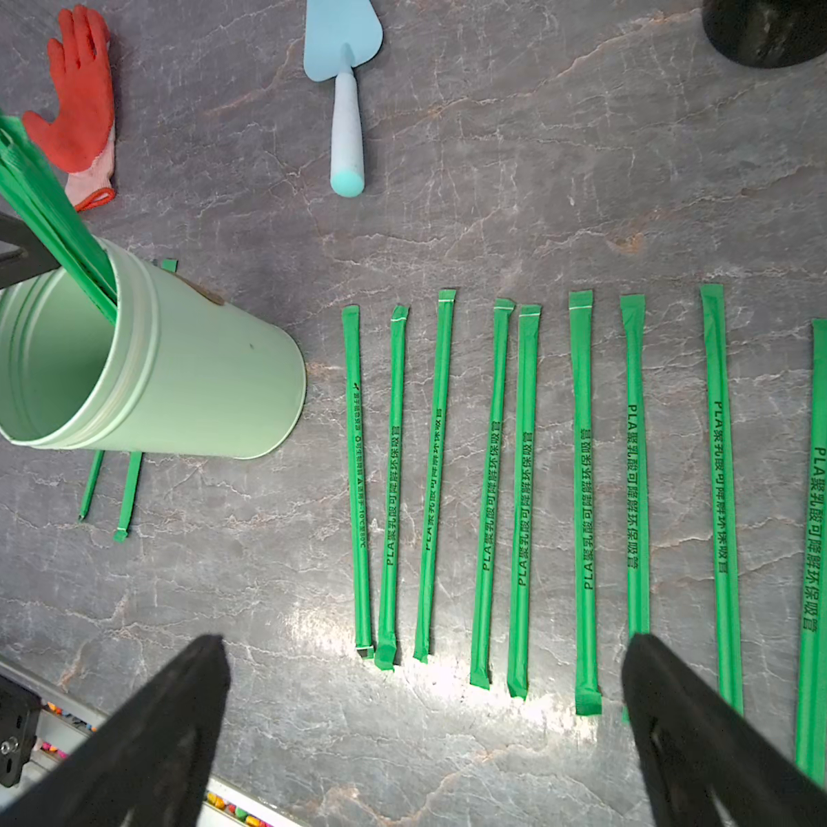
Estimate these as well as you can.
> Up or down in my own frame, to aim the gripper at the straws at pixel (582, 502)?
Down
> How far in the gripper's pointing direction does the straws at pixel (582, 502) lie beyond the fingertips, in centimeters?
~17.0 cm
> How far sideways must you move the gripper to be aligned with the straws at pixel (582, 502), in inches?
Right: 3.9 in
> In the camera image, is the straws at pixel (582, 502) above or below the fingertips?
Above
